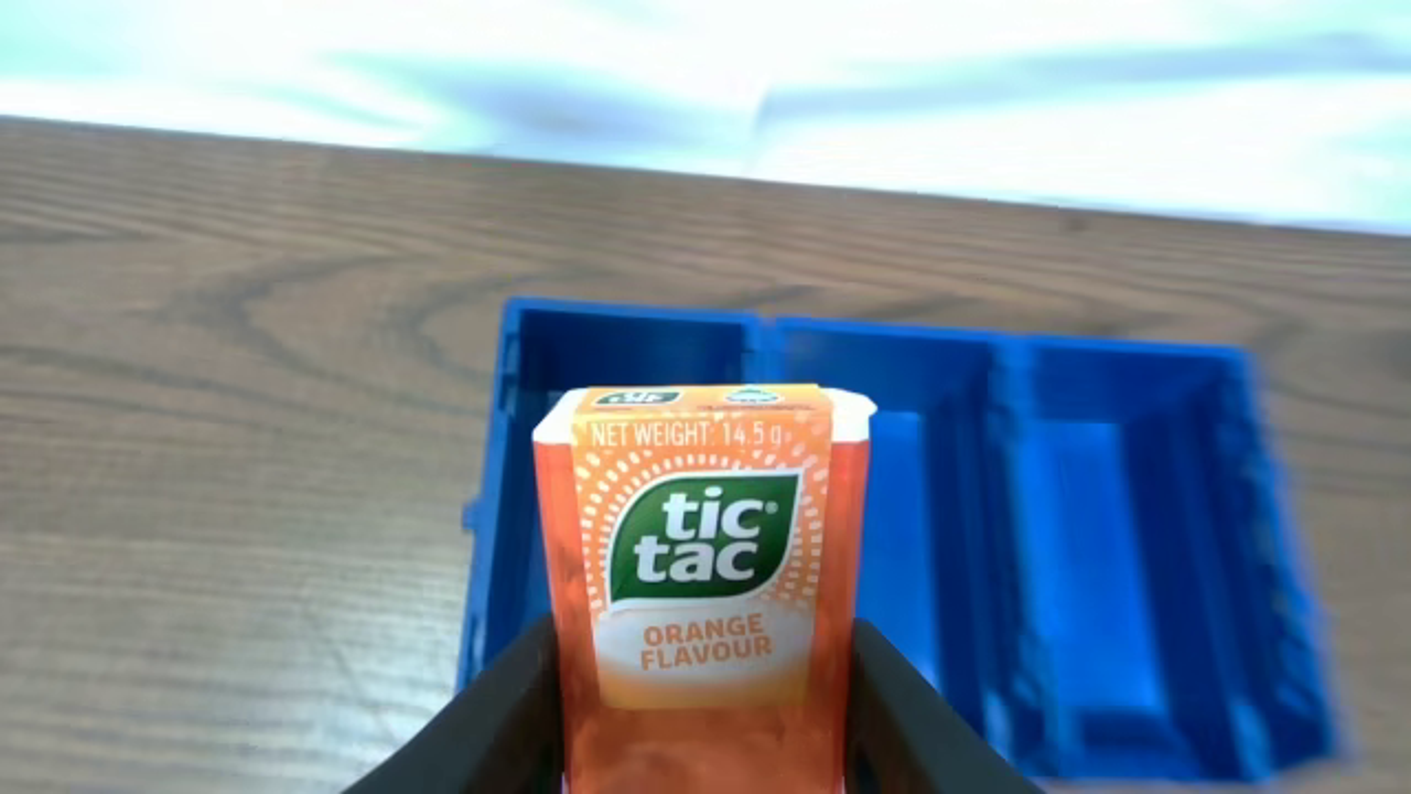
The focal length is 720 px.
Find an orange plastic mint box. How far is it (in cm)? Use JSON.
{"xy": [702, 477], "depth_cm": 6.9}
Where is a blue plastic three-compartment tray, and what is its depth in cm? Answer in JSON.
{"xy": [1081, 587], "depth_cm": 33.0}
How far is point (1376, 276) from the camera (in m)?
0.41
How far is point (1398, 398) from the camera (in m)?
0.39
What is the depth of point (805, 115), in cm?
33.7
